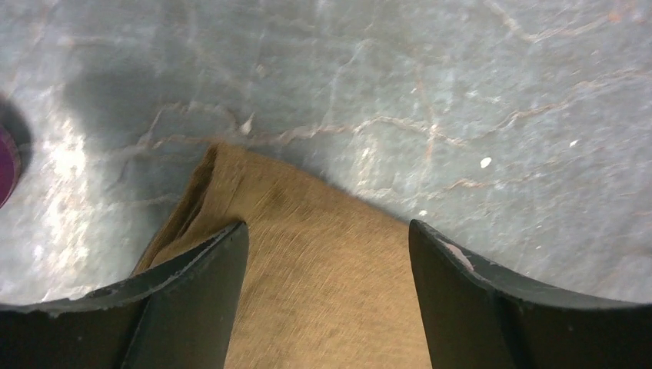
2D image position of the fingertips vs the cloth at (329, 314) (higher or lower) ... higher
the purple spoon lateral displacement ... 9.6 cm left
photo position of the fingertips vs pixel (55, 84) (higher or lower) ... lower
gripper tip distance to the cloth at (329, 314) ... 7.7 cm
